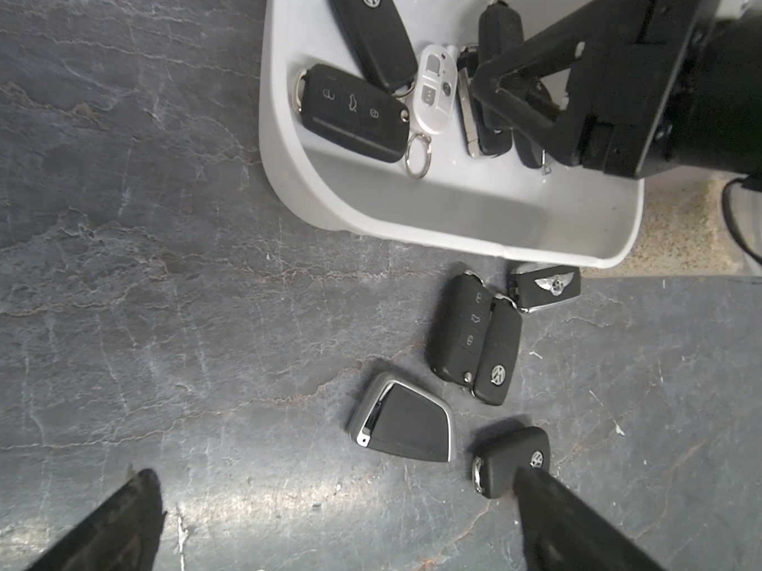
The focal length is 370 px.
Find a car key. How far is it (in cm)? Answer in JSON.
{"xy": [355, 114], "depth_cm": 19.7}
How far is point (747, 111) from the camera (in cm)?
13.4
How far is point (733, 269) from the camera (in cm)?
22.7
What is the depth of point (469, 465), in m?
0.255
